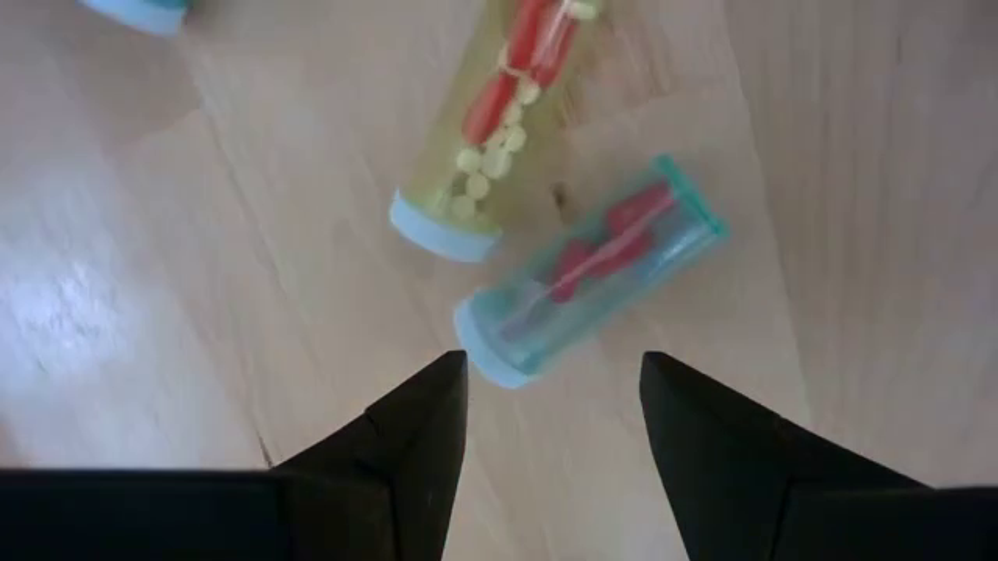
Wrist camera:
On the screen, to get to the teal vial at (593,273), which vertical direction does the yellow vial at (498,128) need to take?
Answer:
down
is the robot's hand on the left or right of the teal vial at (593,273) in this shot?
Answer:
left
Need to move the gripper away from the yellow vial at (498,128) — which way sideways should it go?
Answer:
right
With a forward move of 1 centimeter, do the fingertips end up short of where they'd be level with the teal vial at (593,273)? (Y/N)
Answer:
Y
